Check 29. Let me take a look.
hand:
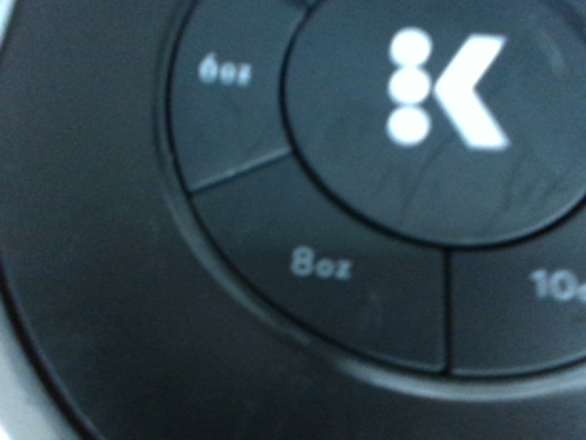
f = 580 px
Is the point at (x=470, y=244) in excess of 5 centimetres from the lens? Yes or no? Yes
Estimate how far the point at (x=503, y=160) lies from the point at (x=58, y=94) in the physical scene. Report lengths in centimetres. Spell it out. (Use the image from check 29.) Five centimetres
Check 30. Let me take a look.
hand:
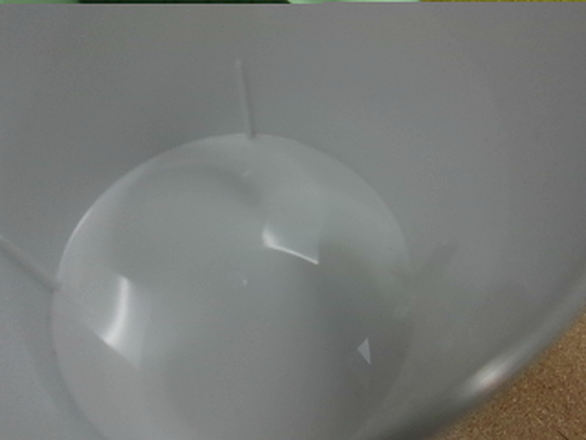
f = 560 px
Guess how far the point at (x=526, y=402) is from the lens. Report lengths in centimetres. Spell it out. Thirty-three centimetres
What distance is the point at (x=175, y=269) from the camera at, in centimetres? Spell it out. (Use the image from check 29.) Six centimetres
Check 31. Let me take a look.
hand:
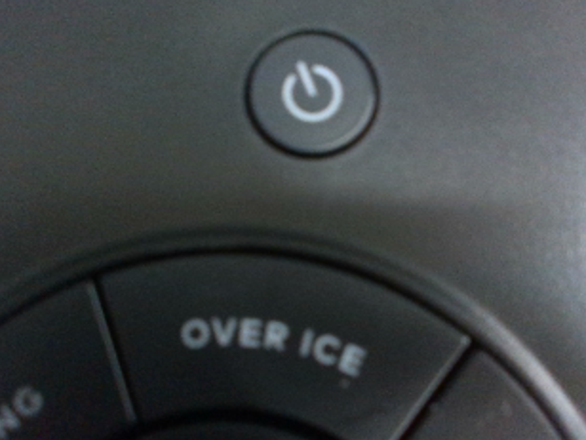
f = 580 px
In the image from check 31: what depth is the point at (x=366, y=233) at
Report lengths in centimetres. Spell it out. Five centimetres
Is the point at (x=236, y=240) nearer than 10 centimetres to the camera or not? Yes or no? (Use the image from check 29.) Yes
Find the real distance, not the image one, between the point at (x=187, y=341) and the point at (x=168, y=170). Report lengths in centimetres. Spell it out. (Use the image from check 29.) Two centimetres
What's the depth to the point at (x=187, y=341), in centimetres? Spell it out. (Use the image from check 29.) Six centimetres
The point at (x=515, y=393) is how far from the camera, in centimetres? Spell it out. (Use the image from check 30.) Thirty-three centimetres
